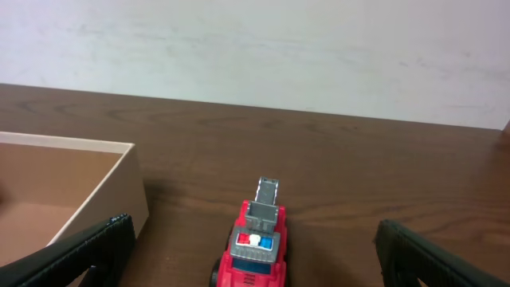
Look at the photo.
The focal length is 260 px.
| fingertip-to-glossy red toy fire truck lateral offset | 0.2 centimetres to the left |
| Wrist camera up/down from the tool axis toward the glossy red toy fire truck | Down |
